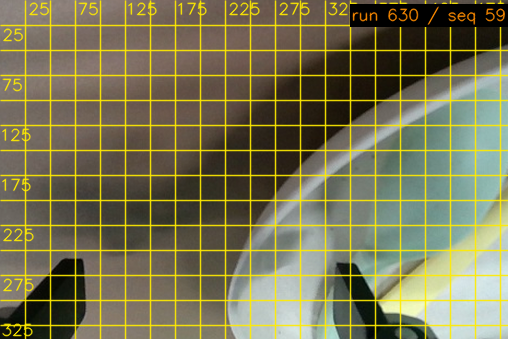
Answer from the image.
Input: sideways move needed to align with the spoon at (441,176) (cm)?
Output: right 6.7 centimeters
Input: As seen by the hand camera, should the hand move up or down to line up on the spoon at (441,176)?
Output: up
